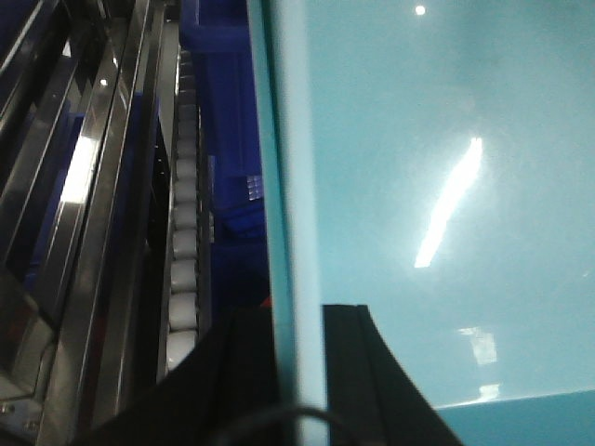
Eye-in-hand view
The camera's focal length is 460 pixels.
[request] What's the z-distance of pixel (123, 372) from the camera?
A) 38 cm
B) 59 cm
[reply] A) 38 cm
[request] quick check: the pale cyan bin wall near (447, 187) or pixel (125, 118) closer to cam?
A) pixel (125, 118)
B) the pale cyan bin wall near (447, 187)
[reply] B) the pale cyan bin wall near (447, 187)
[request] Need depth of pixel (363, 119) from the camera.
A) 11 cm
B) 20 cm
[reply] B) 20 cm
[request] distance from camera to pixel (510, 140)?
A) 5 cm
B) 10 cm
C) 3 cm
D) 20 cm
[reply] D) 20 cm
[request] How far off is pixel (123, 372) from the pale cyan bin wall near (447, 187)?
A) 31 cm
B) 52 cm
[reply] A) 31 cm
[request] What distance is pixel (407, 328) from the camera at?
A) 10 cm
B) 5 cm
C) 39 cm
D) 20 cm
[reply] D) 20 cm
